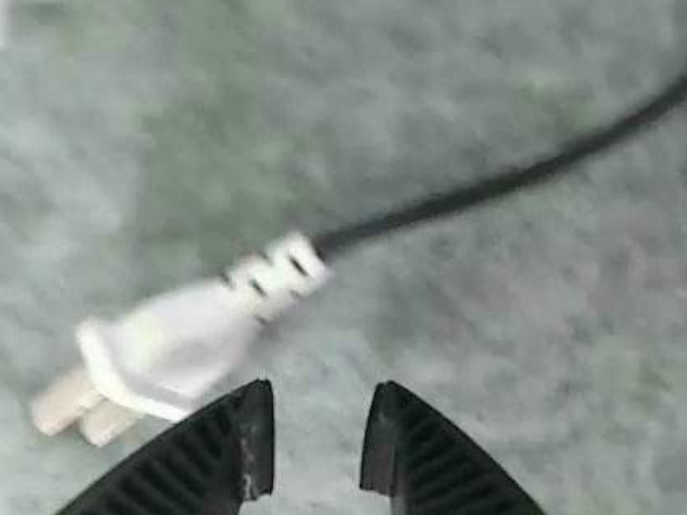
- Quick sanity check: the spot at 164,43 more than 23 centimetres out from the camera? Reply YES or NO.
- NO
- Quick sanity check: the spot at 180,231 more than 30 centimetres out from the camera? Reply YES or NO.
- NO
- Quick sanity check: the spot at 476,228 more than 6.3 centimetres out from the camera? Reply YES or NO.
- YES
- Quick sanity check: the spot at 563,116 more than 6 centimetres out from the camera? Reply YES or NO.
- YES
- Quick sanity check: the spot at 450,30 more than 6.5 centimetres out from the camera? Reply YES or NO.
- YES
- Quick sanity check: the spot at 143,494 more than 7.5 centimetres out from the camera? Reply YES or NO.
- YES
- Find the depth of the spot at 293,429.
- 13.8 centimetres
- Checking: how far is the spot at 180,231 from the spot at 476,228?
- 5.0 centimetres
